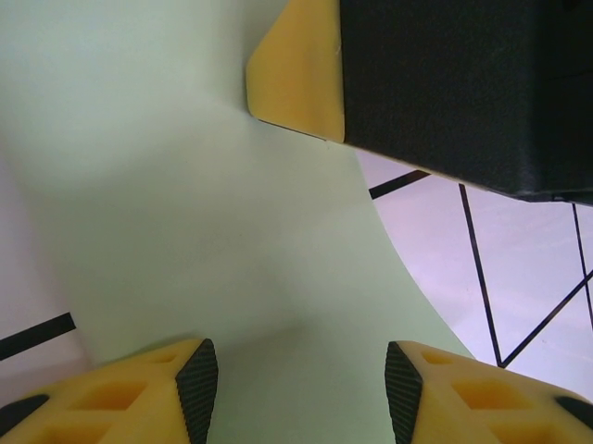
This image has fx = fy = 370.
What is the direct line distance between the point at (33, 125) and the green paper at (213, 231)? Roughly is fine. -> 5 cm.
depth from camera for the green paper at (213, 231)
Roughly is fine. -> 10 cm.
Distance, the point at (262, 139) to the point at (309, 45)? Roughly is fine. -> 4 cm.
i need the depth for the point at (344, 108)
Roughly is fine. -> 7 cm.
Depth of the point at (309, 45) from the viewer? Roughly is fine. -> 7 cm.
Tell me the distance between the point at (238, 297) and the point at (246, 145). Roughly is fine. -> 4 cm.
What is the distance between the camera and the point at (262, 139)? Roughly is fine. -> 10 cm.
